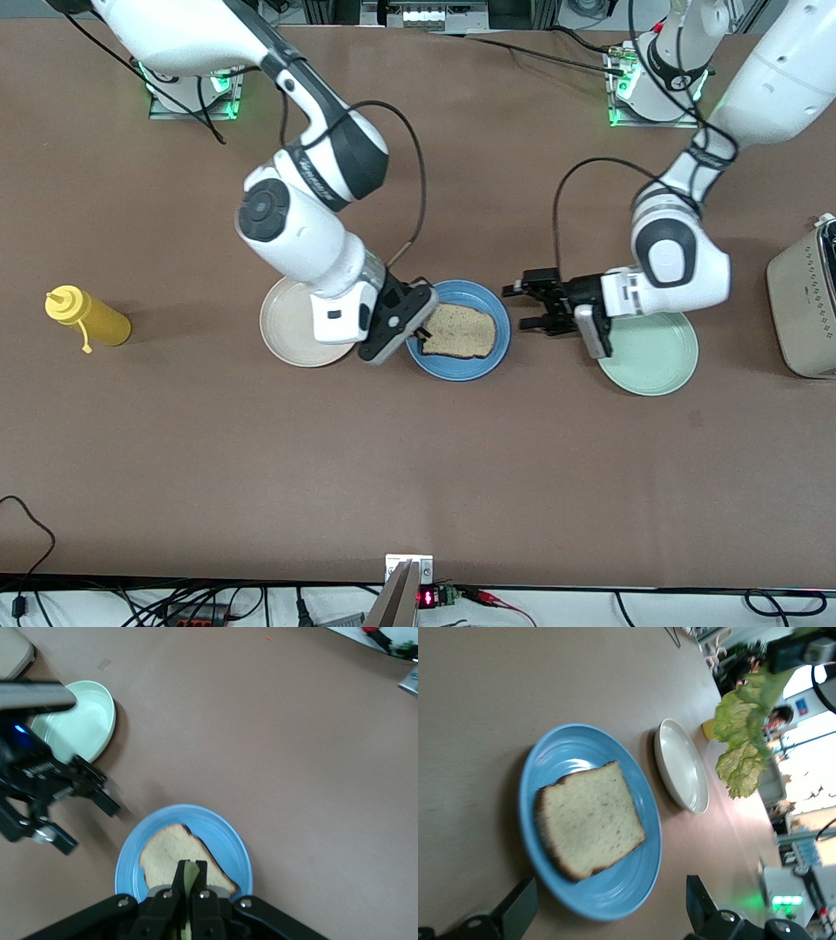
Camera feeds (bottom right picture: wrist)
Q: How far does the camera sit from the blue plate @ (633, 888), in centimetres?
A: 26.7 cm.
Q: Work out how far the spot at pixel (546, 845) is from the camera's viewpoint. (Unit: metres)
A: 0.199 m.
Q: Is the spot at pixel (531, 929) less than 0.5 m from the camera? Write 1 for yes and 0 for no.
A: 1
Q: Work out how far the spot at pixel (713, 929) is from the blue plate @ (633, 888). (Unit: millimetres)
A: 182 mm.
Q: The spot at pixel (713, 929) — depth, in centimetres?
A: 9.6 cm.
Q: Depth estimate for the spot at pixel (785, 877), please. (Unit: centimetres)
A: 80.4 cm.
